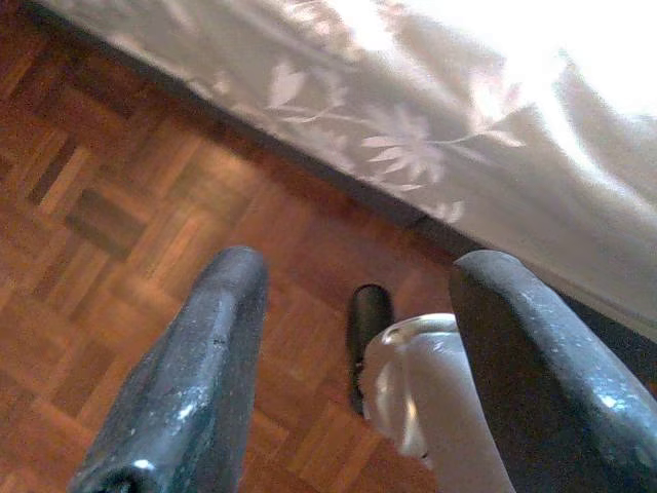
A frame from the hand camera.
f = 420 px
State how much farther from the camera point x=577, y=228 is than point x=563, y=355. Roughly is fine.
approximately 10 in
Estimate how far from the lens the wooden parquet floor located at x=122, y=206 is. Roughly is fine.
approximately 27 in
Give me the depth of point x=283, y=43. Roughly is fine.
approximately 12 in
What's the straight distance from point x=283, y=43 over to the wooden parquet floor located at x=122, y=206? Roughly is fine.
approximately 20 in
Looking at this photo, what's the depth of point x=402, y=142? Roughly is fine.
approximately 13 in
